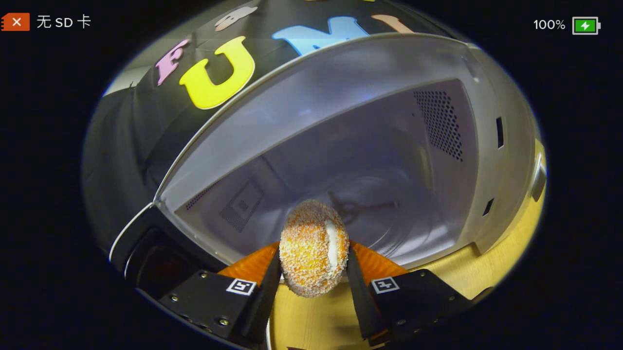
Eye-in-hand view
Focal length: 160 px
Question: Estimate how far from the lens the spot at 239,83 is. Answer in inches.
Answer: The spot at 239,83 sits about 14.2 inches away.

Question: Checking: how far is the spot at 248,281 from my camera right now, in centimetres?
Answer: Somewhere near 6.6 centimetres.

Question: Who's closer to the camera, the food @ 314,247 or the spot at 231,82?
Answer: The food @ 314,247 is nearer the lens.

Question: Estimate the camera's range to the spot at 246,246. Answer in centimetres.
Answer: It's about 18.1 centimetres away.

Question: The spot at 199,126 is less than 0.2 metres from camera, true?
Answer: No

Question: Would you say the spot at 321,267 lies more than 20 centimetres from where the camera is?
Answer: No

